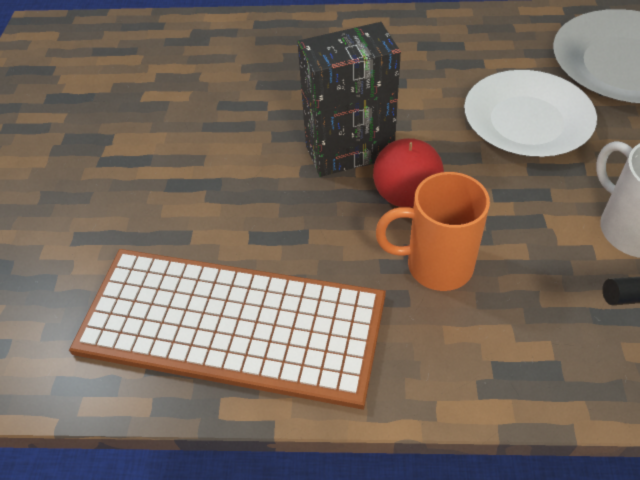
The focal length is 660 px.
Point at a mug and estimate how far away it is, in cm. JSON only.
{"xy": [622, 200], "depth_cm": 69.2}
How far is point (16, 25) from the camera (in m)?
1.043
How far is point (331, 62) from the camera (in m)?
0.697
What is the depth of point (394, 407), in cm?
62.9
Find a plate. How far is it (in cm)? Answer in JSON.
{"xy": [530, 113], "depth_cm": 86.3}
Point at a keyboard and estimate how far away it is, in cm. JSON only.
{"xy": [235, 327], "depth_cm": 67.4}
